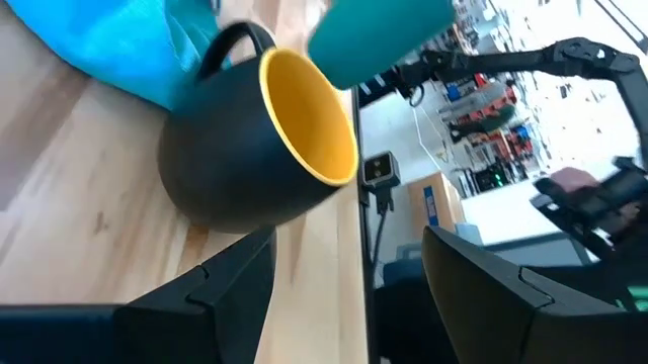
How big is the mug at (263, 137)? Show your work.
Physical size ≈ 12.3 cm
Edge pixels: (204, 224), (313, 64)
Size in the image = √((313 − 204)² + (224 − 64)²) = 194 px
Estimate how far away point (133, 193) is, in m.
0.201
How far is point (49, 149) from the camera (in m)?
0.172
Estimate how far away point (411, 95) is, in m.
0.884
